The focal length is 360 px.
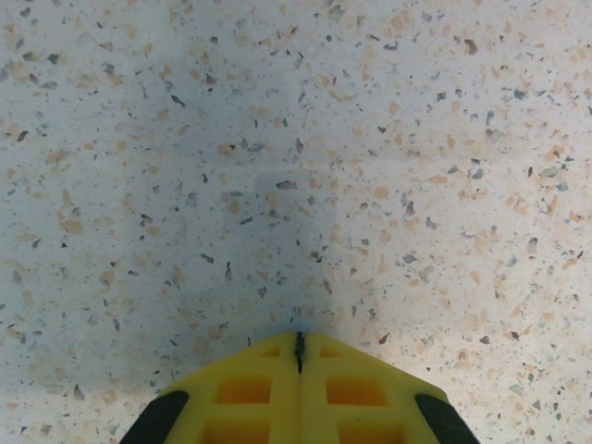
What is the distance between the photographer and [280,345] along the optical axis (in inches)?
3.22

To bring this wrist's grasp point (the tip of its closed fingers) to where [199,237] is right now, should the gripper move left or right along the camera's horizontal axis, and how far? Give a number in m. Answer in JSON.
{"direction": "left", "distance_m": 0.026}

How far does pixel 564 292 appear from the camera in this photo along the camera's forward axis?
0.098m

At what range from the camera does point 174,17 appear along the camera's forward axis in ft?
0.299

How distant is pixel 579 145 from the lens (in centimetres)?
9.7

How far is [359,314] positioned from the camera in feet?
0.314

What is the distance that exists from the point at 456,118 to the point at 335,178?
0.119 ft

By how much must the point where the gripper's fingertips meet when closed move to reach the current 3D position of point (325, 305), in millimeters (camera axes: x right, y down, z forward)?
(6, -12, 2)

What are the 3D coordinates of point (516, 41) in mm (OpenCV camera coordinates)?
(59, -48, 96)

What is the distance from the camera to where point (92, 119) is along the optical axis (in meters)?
0.091

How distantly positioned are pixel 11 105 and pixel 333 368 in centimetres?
10.0

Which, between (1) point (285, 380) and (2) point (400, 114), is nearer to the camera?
(1) point (285, 380)

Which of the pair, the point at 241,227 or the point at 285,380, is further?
the point at 241,227

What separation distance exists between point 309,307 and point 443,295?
0.036 metres

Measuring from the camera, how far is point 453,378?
9.8 cm

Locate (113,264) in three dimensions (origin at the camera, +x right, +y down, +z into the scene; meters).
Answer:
(-0.047, 0.011, 0.092)

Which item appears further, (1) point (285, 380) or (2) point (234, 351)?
(2) point (234, 351)

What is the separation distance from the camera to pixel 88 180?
0.091m

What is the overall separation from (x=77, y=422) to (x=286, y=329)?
0.196 feet

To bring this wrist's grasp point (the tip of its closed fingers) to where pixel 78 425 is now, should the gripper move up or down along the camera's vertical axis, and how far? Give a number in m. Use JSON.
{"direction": "down", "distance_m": 0.019}

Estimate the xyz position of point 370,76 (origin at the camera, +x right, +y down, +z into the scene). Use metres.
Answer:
(0.020, -0.038, 0.094)

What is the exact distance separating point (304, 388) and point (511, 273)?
0.222ft

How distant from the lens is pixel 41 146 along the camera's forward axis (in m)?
0.091

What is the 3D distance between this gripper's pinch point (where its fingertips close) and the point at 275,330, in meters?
0.009

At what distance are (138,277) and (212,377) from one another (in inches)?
1.50
